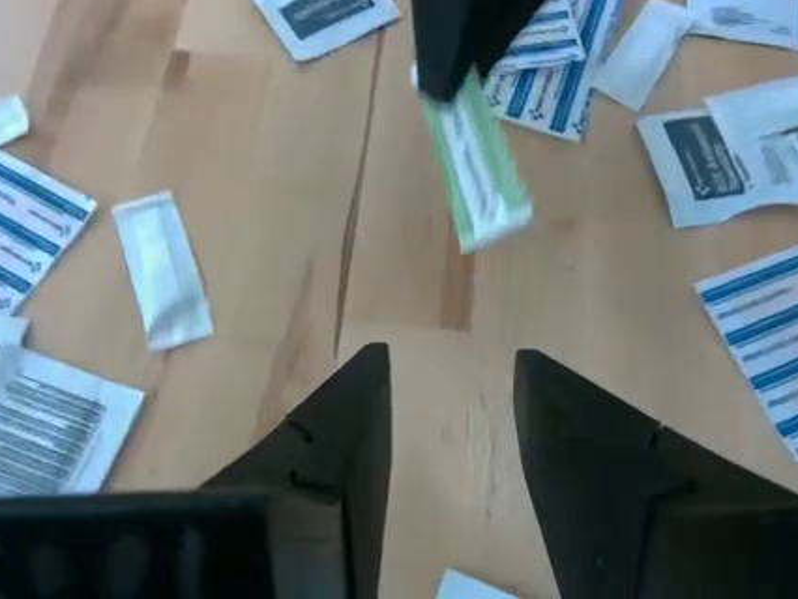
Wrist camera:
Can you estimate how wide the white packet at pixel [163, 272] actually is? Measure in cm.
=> around 2.2 cm
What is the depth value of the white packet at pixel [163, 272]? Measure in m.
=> around 0.211 m
